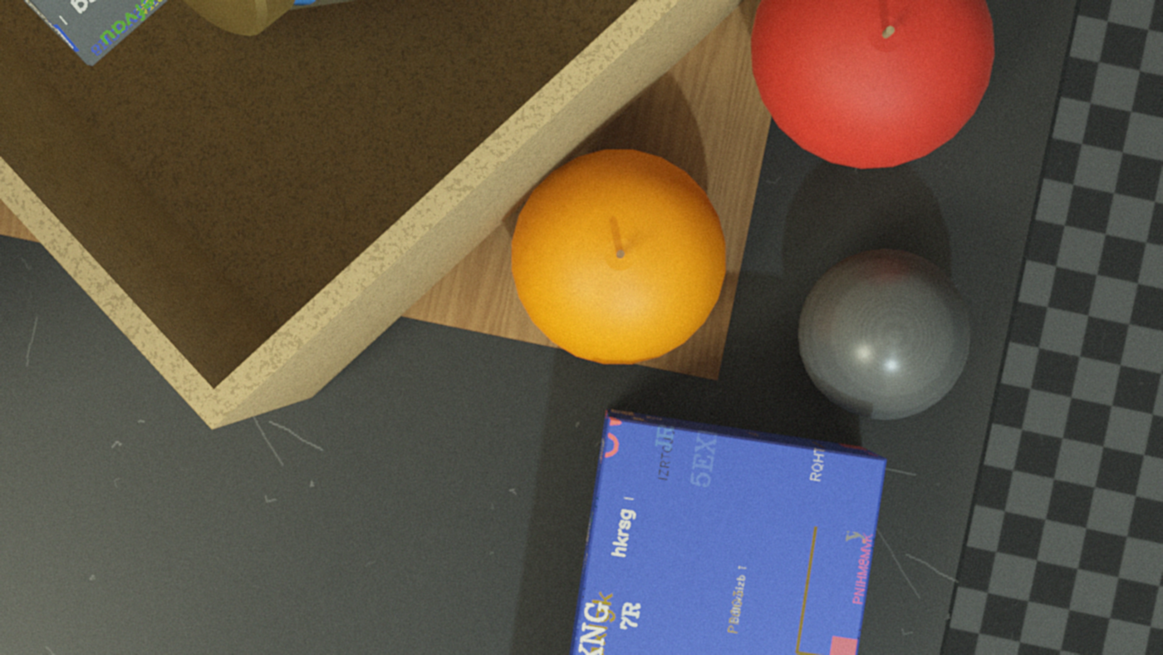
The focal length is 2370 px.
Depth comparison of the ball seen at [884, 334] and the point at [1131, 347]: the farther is the point at [1131, 347].
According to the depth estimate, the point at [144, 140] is 81 cm from the camera.
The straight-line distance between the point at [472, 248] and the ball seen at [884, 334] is 14 cm.
